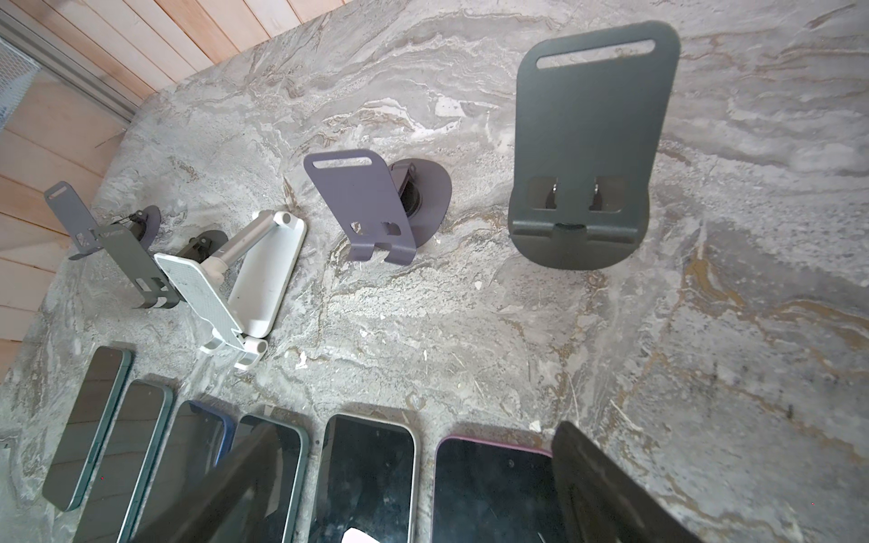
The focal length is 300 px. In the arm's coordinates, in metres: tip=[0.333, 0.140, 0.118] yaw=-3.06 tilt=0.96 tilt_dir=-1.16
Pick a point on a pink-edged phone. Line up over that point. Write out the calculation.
Pink-edged phone: pixel (492, 494)
Where the gripper would land: (482, 424)
Error right in the image ≈ 0.004 m
Error up in the image ≈ -0.031 m
Image right, in the arm's axes = (cos(yaw), sin(yaw)) = (cos(-3.06), sin(-3.06)) = (-0.997, -0.082)
Image up, in the arm's axes = (-sin(yaw), cos(yaw)) = (0.082, -0.997)
Move = error right × image right + error up × image up = 0.004 × (-0.997, -0.082) + (-0.031) × (0.082, -0.997) = (-0.007, 0.031) m
New position = tip + move = (0.333, 0.140) + (-0.007, 0.031) = (0.326, 0.171) m
Distance to move = √((-0.007)² + 0.031²) = 0.032 m
Lined up before the move (within 0.02 m)? 0.032 ≥ 0.02, so no
